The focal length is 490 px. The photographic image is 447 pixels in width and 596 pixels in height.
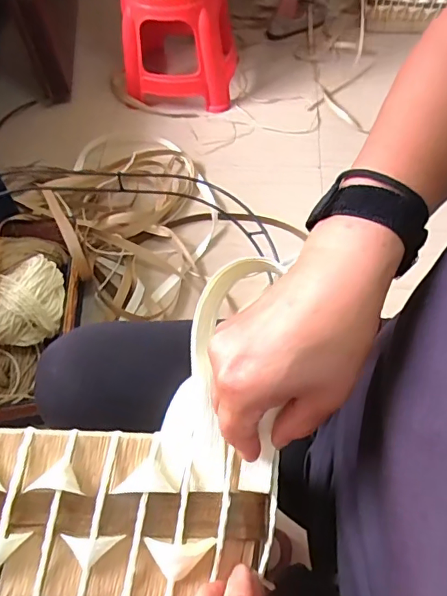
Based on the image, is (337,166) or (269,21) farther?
(269,21)

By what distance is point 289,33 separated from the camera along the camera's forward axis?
58.84 inches

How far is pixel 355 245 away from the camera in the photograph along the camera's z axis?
9.89 inches

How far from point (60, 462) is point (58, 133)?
1.279 meters

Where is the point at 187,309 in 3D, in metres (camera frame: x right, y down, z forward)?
(-0.075, 0.023, 1.034)

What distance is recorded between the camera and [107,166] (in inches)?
49.02

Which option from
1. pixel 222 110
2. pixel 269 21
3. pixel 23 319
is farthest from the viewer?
pixel 269 21

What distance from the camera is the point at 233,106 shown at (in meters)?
1.370

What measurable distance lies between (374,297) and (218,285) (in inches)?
5.58

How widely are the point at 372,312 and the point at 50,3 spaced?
150.2cm

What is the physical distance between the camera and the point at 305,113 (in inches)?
52.17

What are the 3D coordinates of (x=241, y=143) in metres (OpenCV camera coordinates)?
(0.048, -0.406, 1.276)

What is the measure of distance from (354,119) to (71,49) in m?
0.886

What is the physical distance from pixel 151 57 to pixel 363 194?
1414 mm

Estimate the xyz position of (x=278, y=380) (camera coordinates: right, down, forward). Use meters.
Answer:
(0.027, 0.040, 0.238)

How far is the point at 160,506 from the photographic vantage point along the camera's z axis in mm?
313

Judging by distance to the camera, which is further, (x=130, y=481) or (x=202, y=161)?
(x=202, y=161)

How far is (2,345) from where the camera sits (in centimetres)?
86.3

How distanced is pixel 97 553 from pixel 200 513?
0.219 ft

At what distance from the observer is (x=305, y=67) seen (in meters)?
1.451

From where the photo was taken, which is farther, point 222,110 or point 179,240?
point 222,110

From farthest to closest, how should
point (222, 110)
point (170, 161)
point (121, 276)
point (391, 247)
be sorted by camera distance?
1. point (222, 110)
2. point (170, 161)
3. point (121, 276)
4. point (391, 247)

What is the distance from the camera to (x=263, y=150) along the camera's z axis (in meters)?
1.264
